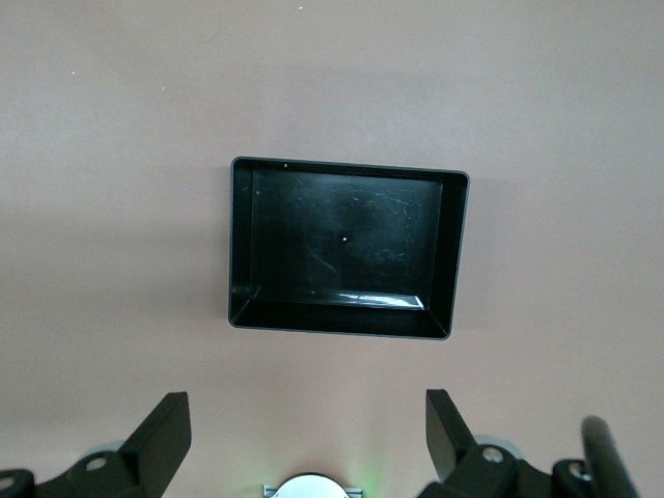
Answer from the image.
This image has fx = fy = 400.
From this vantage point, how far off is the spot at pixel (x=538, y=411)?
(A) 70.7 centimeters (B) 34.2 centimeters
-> A
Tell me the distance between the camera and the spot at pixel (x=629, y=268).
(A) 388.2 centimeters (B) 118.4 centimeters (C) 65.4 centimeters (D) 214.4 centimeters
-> C
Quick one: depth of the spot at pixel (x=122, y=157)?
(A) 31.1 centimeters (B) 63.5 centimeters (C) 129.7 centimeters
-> B
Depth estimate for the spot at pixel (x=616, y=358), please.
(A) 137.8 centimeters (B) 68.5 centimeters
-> B
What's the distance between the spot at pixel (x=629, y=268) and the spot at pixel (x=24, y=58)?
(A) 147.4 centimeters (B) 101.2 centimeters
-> B
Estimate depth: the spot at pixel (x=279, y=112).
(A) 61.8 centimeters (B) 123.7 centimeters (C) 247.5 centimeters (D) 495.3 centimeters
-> A
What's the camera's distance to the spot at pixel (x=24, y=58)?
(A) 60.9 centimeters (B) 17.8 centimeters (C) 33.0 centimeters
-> A
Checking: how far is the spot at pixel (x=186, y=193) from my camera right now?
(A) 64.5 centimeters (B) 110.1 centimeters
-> A
